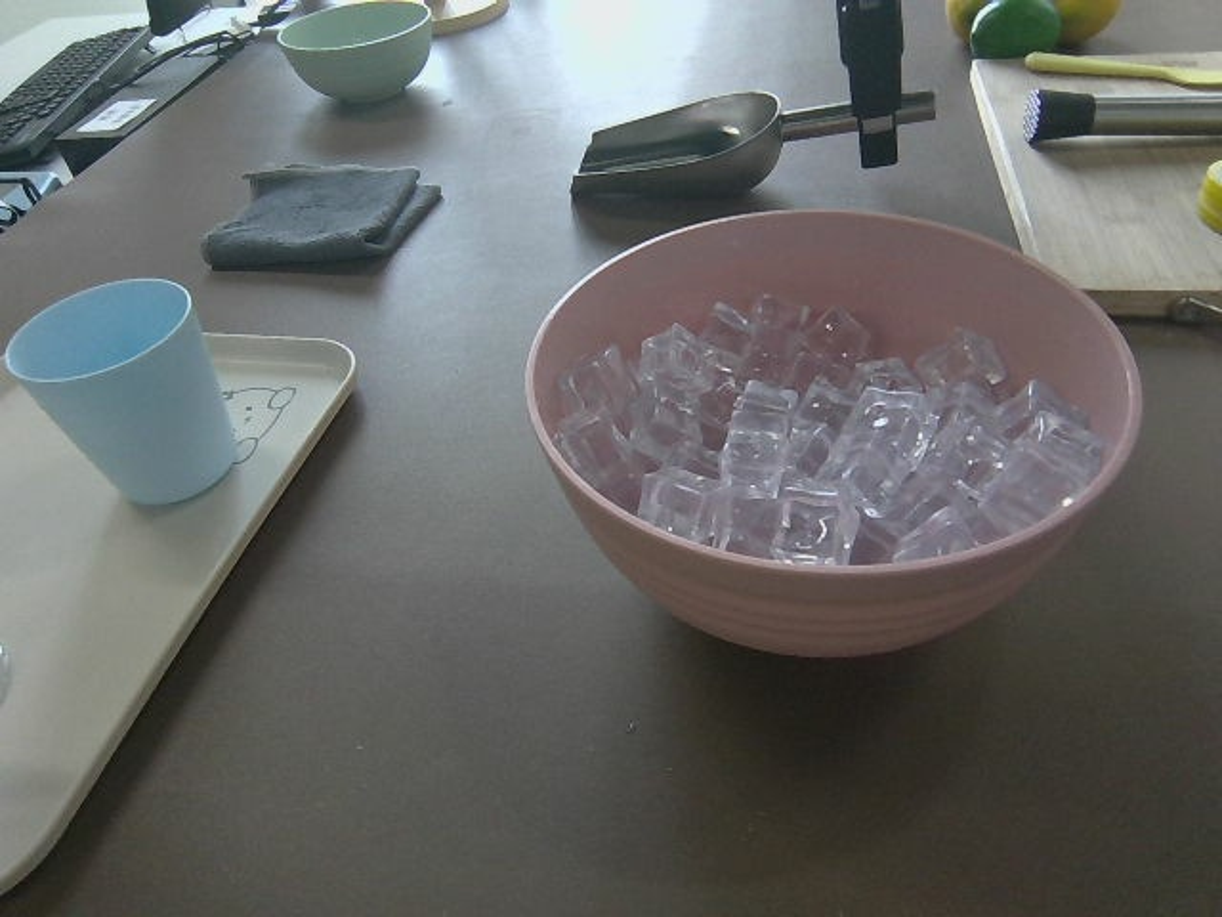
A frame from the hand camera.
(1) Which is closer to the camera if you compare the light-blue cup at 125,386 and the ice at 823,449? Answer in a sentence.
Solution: The light-blue cup at 125,386 and the ice at 823,449 differ in depth, and the closer of them is the ice.
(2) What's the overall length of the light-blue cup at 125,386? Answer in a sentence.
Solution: Based on the photo, the length of the light-blue cup at 125,386 is estimated at 10.2 cm.
